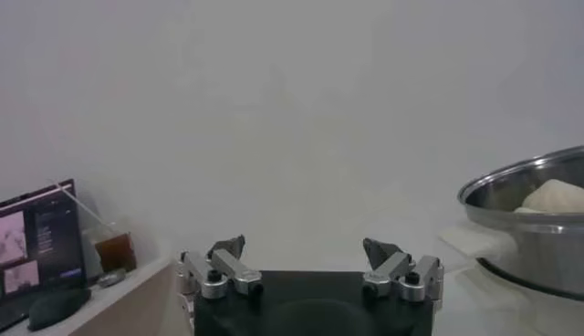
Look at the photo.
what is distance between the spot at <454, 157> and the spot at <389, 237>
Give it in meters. 0.213 meters
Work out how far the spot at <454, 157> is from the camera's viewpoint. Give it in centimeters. 61.2 centimeters
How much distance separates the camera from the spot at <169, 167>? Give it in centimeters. 68.7 centimeters
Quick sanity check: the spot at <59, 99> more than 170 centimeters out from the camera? no
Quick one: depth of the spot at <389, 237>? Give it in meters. 0.635 meters
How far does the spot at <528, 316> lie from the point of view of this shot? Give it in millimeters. 286 millimeters
